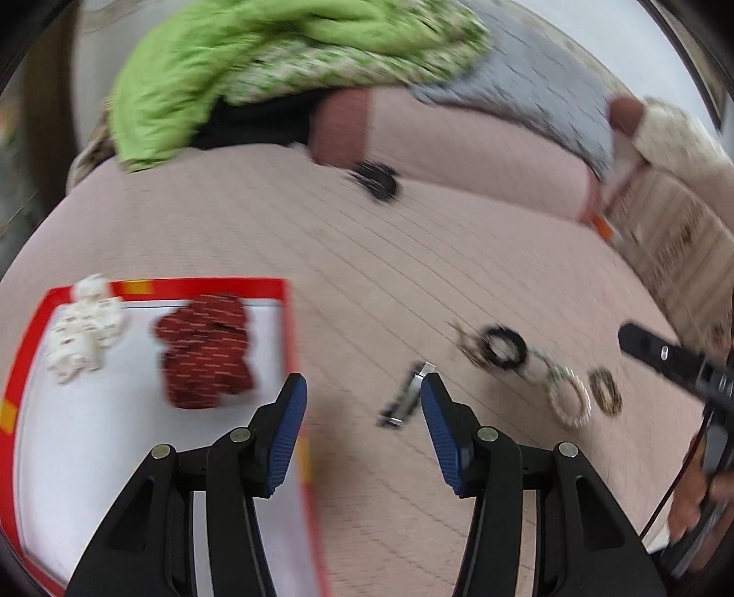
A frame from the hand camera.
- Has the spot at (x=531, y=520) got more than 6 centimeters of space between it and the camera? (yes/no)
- yes
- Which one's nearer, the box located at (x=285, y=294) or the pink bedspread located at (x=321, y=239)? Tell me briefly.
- Should be the box.
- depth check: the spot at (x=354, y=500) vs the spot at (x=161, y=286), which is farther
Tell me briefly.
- Looks like the spot at (x=161, y=286).
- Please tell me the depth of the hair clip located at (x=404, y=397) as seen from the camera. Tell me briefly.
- I'd say 19.9 centimeters.
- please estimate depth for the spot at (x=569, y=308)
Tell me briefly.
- Depth: 32.4 centimeters.
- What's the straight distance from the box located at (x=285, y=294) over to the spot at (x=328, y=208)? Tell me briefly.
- Roughly 19.3 centimeters in a straight line.
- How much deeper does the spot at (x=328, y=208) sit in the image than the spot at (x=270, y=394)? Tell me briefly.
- 18.5 centimeters more distance.
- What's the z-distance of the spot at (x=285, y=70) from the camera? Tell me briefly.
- The depth is 36.8 centimeters.
